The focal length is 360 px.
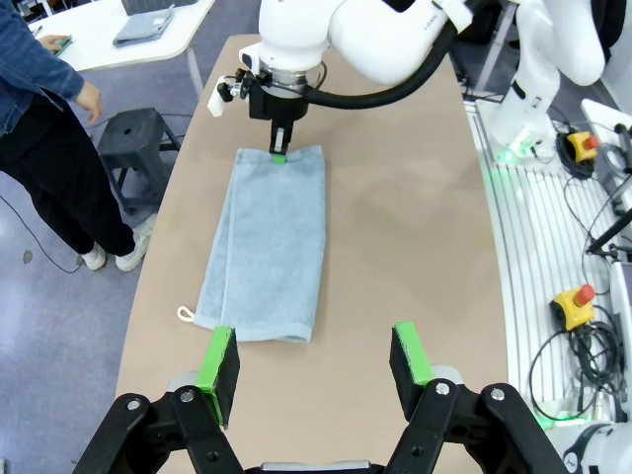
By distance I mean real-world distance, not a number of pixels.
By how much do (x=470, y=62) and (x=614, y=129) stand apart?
163.8 cm

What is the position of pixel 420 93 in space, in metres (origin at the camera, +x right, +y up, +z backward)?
(0.241, 0.345, -0.747)

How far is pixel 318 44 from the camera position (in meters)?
0.397

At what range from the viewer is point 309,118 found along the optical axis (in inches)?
27.60

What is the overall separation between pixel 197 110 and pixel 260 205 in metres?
0.302

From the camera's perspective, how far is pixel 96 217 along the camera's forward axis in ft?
3.617

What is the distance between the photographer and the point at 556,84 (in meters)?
0.651

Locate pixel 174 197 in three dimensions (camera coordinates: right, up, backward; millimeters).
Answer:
(-257, 84, -618)

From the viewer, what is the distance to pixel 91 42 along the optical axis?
915mm

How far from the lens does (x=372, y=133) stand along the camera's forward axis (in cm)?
68.5

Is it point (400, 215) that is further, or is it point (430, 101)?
point (430, 101)

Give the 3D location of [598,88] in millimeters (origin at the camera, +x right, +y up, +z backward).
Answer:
(2495, 1365, -2201)

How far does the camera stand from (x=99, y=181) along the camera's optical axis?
1035 mm

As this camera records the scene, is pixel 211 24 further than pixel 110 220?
Yes

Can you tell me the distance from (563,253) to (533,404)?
376mm

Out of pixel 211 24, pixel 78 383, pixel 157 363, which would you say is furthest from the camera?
pixel 211 24

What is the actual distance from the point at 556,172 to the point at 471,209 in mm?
471

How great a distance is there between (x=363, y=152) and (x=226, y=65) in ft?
1.411

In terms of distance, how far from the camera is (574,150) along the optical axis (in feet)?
2.757

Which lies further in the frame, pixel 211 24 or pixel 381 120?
pixel 211 24

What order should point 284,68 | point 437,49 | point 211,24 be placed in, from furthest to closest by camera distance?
point 211,24
point 284,68
point 437,49

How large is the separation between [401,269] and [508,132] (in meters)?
0.554

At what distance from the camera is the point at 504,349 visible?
497 mm
